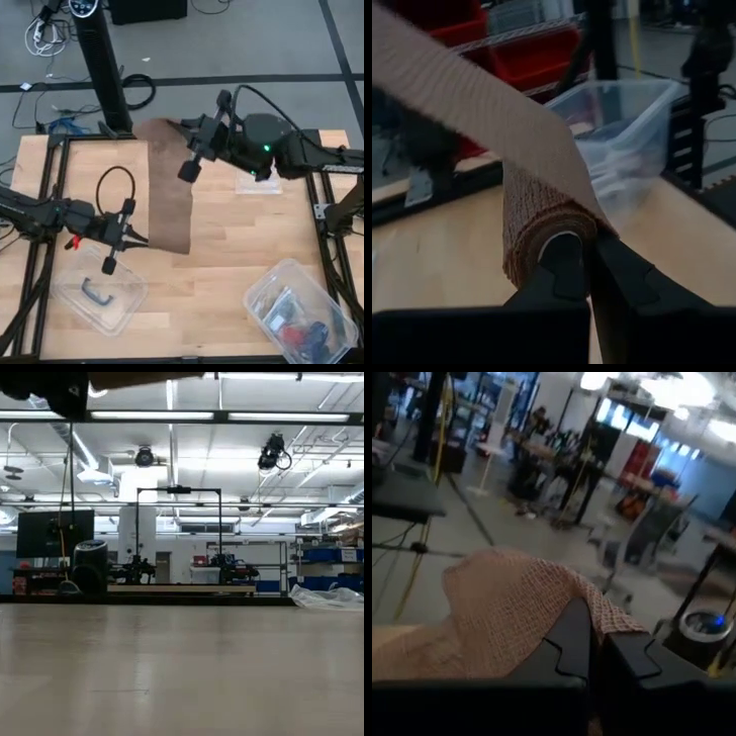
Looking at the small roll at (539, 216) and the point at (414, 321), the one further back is the small roll at (539, 216).
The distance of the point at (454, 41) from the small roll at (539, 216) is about 189.3 centimeters.
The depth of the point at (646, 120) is 42.0 centimeters.
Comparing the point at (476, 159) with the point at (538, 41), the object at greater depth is the point at (538, 41).
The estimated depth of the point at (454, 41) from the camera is 174.8 centimeters.
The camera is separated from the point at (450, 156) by 63.1 centimeters.
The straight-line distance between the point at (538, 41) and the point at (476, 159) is 154.3 centimeters.
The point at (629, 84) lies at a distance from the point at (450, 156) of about 35.7 centimeters.
